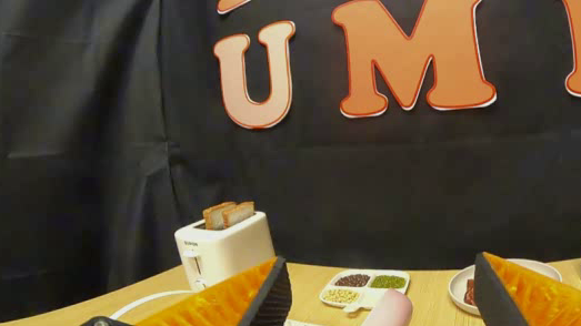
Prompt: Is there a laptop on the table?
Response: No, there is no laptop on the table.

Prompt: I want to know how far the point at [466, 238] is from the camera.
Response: 0.676 m

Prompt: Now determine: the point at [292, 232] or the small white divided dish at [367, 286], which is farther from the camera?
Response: the point at [292, 232]

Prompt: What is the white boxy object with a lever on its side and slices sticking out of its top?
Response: A toaster with bread

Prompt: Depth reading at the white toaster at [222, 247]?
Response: 0.613 m

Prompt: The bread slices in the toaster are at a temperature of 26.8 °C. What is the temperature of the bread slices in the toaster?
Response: The bread slices are at 26.8 °C.

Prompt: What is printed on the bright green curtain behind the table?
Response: The curtain is black, with orange letters.

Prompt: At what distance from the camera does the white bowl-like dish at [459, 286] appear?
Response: 0.541 m

